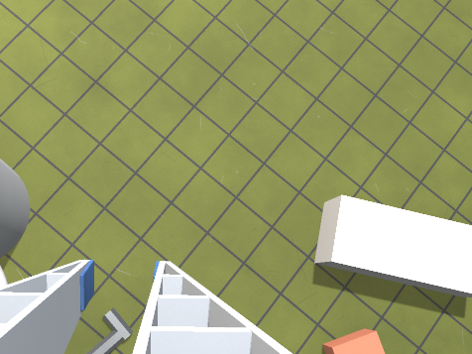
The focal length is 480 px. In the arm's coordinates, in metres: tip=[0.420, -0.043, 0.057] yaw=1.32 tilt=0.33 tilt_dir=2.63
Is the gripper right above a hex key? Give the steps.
Hex key: pixel (101, 347)
Spot straight below the gripper: (132, 278)
Offset right in the picture ~ -0.017 m
Offset up in the picture ~ -0.041 m
Picture right, in the arm's axes = (cos(yaw), sin(yaw)) = (cos(1.32), sin(1.32)) = (0.248, 0.969)
Picture up, in the arm's axes = (-sin(yaw), cos(yaw)) = (-0.969, 0.248)
Move = offset right * picture right + offset up * picture up = -0.017 * (0.248, 0.969) + (-0.041) * (-0.969, 0.248) = (0.036, -0.027) m
Target = tip + move = (0.420, -0.043) + (0.036, -0.027) = (0.456, -0.070) m
Distance to move = sqrt(0.036**2 + (-0.027)**2) = 0.045 m
Lined up (within 0.02 m)? 0.045 >= 0.02, so no
